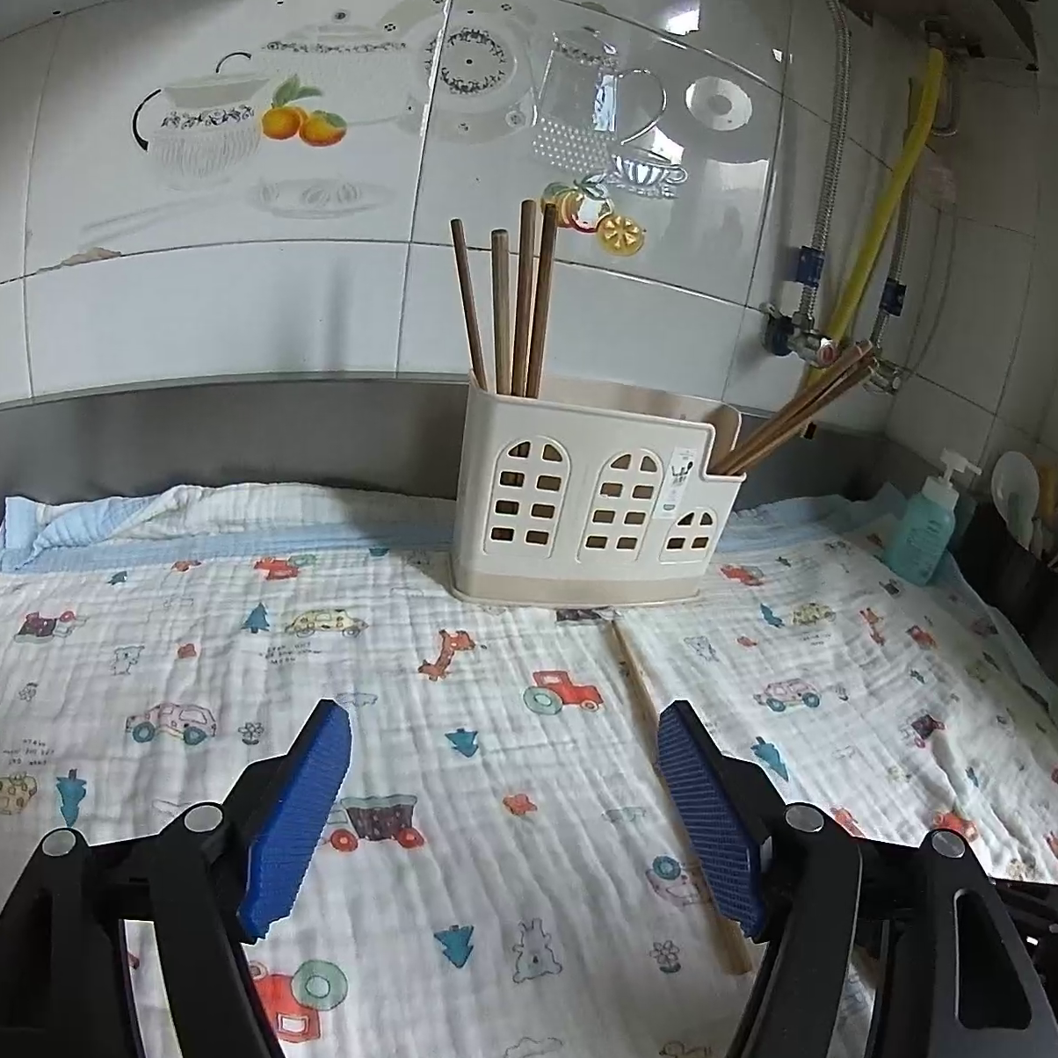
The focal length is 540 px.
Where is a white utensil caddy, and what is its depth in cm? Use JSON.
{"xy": [587, 493], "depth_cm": 32.4}
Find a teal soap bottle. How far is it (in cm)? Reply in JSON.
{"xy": [915, 553], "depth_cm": 48.7}
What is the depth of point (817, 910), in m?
0.052
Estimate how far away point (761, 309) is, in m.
0.466
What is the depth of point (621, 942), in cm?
18.1
